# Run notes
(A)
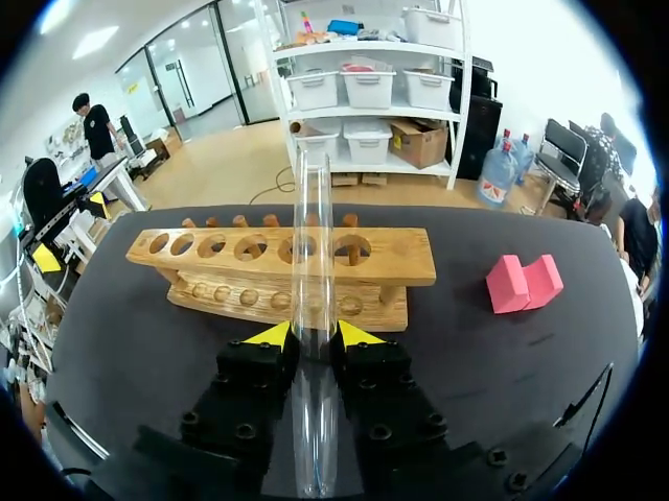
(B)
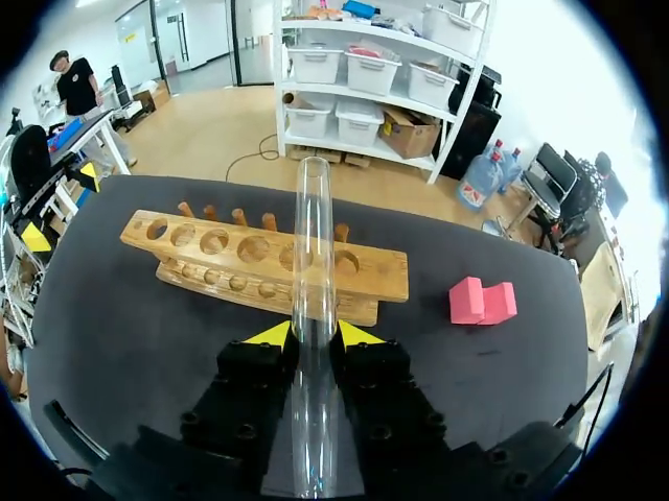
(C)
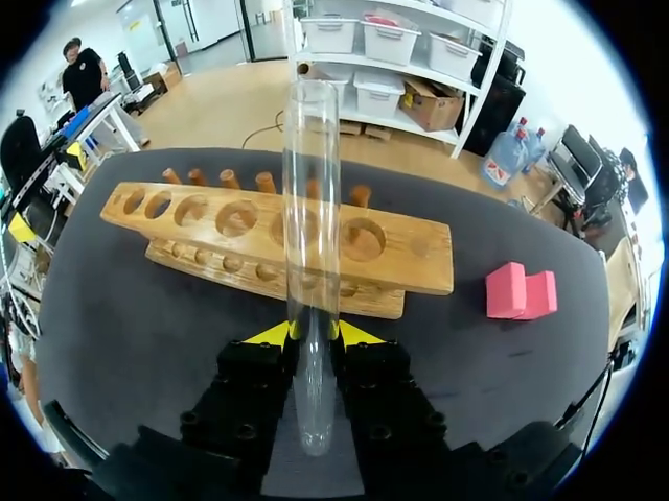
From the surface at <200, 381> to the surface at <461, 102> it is 1.667 metres.
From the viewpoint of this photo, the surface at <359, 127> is 1.359 metres away.
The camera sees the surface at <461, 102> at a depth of 0.990 metres.
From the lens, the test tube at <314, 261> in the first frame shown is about 0.106 metres away.
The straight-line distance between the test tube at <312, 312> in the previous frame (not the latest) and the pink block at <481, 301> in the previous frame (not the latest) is 0.189 metres.
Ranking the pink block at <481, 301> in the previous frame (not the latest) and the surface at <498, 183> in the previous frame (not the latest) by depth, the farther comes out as the surface at <498, 183> in the previous frame (not the latest).
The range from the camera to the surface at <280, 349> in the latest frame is 0.078 metres.
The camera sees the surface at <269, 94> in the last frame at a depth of 1.753 metres.
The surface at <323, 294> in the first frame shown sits 0.100 metres from the camera.
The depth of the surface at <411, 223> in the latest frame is 0.097 metres.
